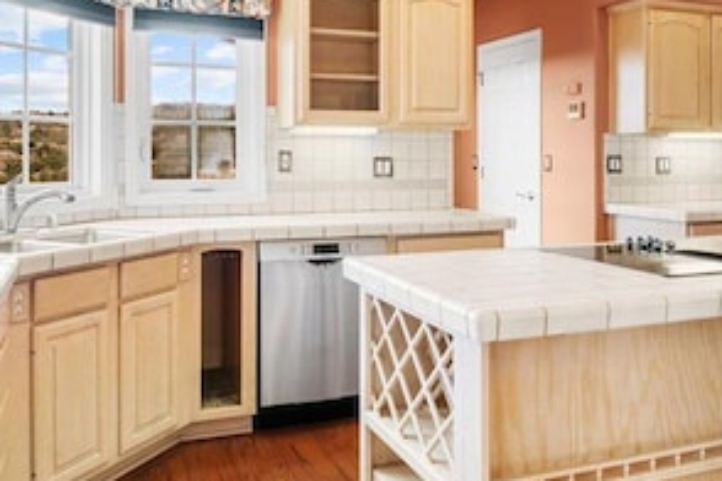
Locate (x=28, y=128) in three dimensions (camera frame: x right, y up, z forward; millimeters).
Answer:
(-1440, 491, 3033)

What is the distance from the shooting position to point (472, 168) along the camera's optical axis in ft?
16.3

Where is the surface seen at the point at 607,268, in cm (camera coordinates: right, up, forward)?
(65, -7, 191)

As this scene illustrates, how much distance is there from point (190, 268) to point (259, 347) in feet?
1.53

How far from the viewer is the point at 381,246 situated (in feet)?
10.5

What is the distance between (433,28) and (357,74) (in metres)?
0.45

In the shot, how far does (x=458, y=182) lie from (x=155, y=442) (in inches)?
108

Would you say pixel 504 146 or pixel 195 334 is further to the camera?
pixel 504 146

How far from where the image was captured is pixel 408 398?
1906 mm

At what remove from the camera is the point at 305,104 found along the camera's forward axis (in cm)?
336

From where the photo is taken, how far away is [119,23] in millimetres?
3273

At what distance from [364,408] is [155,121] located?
6.45 feet

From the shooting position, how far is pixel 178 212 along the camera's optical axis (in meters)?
3.45

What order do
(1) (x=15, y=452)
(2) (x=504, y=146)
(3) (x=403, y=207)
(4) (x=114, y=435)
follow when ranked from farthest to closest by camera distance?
(2) (x=504, y=146)
(3) (x=403, y=207)
(4) (x=114, y=435)
(1) (x=15, y=452)

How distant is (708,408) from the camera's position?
1.77m

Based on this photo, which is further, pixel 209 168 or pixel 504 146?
pixel 504 146

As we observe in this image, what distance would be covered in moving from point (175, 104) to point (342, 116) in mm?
845

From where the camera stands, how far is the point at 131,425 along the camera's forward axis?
269 centimetres

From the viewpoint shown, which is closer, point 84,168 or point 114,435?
point 114,435

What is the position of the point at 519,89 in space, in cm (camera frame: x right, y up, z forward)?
(116, 112, 516)

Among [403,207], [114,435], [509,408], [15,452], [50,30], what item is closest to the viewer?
[509,408]

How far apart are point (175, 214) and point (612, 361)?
7.69ft

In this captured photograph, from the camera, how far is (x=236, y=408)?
3.13 metres
